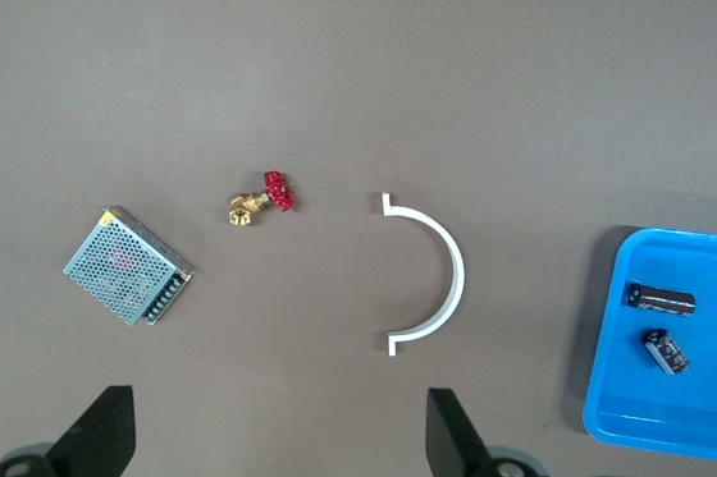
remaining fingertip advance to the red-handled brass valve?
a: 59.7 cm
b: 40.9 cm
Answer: b
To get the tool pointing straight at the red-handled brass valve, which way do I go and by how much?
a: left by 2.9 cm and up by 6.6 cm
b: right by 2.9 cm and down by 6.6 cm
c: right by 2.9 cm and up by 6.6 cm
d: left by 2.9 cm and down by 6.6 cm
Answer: a
